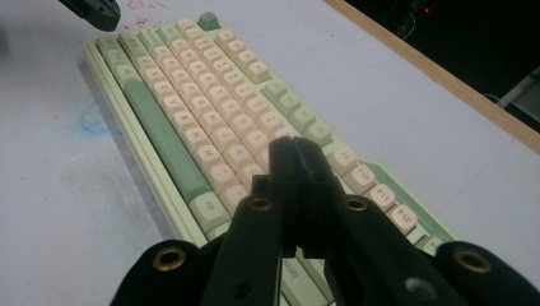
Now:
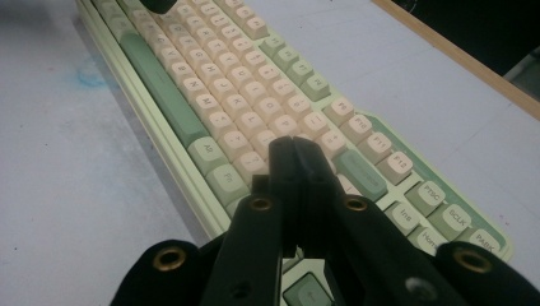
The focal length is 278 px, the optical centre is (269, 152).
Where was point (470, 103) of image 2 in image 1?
[472, 141]
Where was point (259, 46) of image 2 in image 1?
[261, 91]
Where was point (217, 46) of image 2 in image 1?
[219, 92]
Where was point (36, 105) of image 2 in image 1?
[38, 155]
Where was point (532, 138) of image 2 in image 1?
[537, 176]
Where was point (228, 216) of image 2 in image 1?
hidden
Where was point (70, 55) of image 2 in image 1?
[74, 101]
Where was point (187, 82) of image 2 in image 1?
[190, 132]
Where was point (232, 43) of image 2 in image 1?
[234, 89]
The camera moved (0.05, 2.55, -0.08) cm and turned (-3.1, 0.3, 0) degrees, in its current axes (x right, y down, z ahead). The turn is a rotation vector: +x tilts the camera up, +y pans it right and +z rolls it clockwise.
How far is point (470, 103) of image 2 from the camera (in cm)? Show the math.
Same point in image 1: (472, 141)
Lens distortion: small
With the camera's turn undone = (472, 141) rotated by (3.1, -0.3, 0) degrees = (471, 126)
Disparity in y = 126 - 103 = 23 px
Pixels from centre = 126 - 152 = -26 px
Depth = (focal length × move down - pixels from centre × move ahead) / disparity = (278 × 2.55 - (-26) × (-0.08)) / 23 = (708.9 - 2.08) / 23 = 706.82 / 23 = 30.7 cm
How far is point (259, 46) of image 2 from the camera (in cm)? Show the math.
Same point in image 1: (261, 91)
Lens distortion: small
With the camera's turn undone = (261, 91) rotated by (3.1, -0.3, 0) degrees = (259, 75)
Disparity in y = 75 - 46 = 29 px
Pixels from centre = 75 - 152 = -77 px
Depth = (focal length × move down - pixels from centre × move ahead) / disparity = (278 × 2.55 - (-77) × (-0.08)) / 29 = (708.9 - 6.16) / 29 = 702.74 / 29 = 24.2 cm
